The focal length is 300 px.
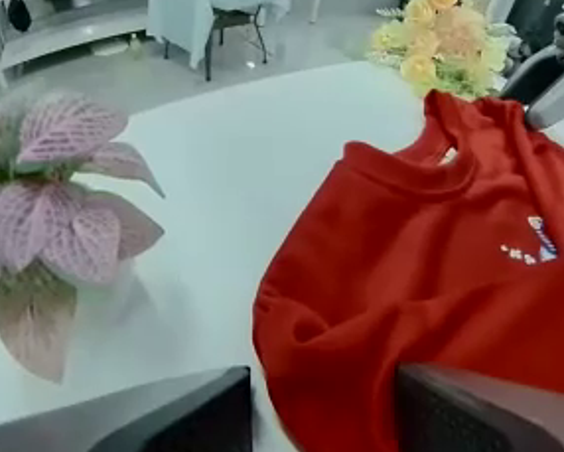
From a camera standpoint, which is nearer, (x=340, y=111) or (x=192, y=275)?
(x=192, y=275)

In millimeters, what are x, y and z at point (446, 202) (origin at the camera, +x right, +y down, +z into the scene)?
(109, -16, 177)

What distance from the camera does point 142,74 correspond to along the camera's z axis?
6.136 ft

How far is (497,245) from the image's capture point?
0.528 ft

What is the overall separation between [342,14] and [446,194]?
4.307m

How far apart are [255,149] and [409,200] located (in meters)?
0.108

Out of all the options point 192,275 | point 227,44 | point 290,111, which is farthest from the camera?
point 227,44

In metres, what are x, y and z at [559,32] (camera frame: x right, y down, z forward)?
(0.302, -0.221, 0.206)

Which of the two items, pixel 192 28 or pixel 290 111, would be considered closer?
pixel 290 111

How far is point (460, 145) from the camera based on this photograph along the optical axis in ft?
0.713

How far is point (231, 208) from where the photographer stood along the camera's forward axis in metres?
0.166

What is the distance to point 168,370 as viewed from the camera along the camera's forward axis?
0.367 ft

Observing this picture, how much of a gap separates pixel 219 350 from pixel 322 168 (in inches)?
5.09

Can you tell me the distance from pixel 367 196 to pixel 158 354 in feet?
0.447

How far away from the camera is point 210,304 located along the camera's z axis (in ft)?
0.429

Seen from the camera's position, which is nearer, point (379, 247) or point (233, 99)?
point (379, 247)

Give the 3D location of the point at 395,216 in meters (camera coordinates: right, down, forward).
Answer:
(0.068, -0.006, 0.169)

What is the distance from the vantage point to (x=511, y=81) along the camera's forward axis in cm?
26.9

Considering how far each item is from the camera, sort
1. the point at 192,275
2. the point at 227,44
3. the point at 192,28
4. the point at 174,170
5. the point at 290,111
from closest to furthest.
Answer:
the point at 192,275, the point at 174,170, the point at 290,111, the point at 192,28, the point at 227,44

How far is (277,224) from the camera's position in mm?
163

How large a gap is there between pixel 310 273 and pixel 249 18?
2243mm

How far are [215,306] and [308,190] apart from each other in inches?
3.53

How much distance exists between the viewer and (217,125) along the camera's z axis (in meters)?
0.212
